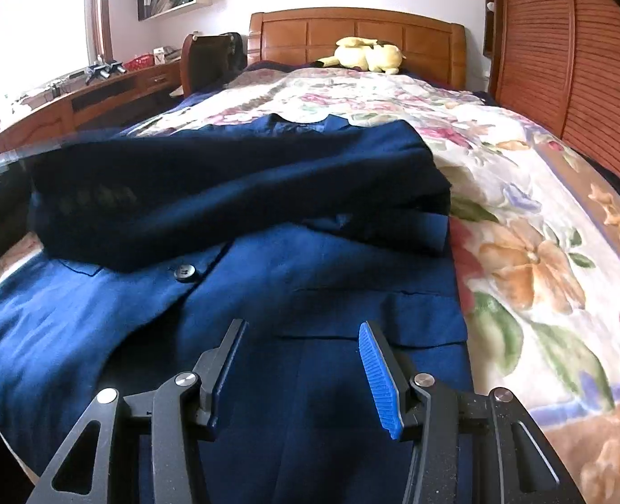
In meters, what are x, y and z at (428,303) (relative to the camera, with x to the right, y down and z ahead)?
(0.083, 0.036, 0.182)

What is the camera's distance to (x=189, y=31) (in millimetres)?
1456

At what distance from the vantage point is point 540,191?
0.355 metres

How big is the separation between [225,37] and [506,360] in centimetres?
173.4

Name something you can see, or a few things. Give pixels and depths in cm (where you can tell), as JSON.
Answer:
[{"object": "single dark button", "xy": [184, 272], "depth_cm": 21.6}, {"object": "yellow plush toy", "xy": [368, 56], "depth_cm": 121.5}, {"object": "bed", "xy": [532, 228], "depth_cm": 27.9}, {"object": "wooden worktop", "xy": [94, 94], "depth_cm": 90.2}, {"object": "sleeve", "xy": [226, 188]}, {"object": "slatted wardrobe", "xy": [577, 70]}]

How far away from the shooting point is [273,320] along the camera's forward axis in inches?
6.92

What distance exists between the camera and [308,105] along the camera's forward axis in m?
0.759

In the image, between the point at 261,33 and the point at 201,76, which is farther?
the point at 261,33

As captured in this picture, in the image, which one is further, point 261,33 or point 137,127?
point 261,33

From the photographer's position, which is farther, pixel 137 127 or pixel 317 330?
pixel 137 127

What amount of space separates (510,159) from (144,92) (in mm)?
1744

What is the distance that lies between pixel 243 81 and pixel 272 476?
5.149 ft

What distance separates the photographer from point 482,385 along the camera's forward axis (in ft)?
0.477

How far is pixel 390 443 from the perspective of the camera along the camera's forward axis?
0.111 meters

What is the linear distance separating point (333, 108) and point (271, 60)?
117.1cm

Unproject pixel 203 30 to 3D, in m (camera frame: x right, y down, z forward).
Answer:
(-0.774, -1.624, 1.455)

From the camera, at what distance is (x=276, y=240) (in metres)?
0.256

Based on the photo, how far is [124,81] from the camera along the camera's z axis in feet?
3.453
